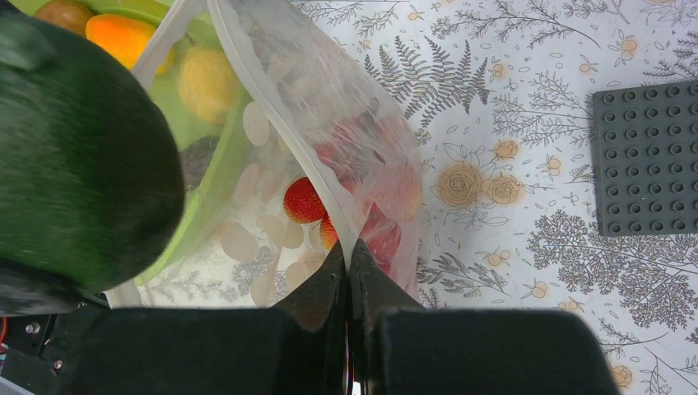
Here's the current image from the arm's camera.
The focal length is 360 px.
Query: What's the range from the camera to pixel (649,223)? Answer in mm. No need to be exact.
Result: 302
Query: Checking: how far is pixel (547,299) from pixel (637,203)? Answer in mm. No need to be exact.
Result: 111
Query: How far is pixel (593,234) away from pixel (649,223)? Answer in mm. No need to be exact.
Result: 43
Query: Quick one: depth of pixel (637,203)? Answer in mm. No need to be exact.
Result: 301
